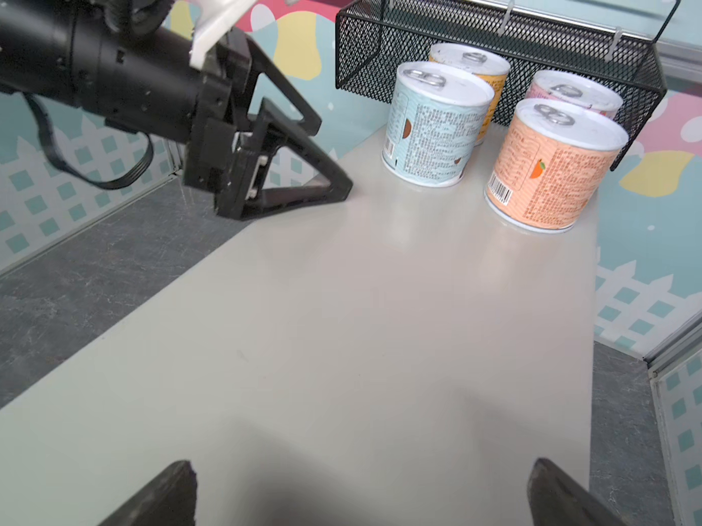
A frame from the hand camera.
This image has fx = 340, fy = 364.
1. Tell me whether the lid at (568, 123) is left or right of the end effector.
The answer is right.
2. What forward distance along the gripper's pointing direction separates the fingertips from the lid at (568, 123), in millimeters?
200mm more.
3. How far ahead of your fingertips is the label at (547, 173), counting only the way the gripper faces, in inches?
6.9in ahead.
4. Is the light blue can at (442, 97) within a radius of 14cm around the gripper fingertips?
no
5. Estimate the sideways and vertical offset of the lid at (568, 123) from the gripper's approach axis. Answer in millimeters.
The gripper should go 148mm right and 78mm up.
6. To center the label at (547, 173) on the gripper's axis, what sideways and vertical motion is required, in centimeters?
Move the gripper 12.8cm right and 5.0cm up.
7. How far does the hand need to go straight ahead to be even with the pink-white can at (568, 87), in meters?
0.273m along the approach axis.
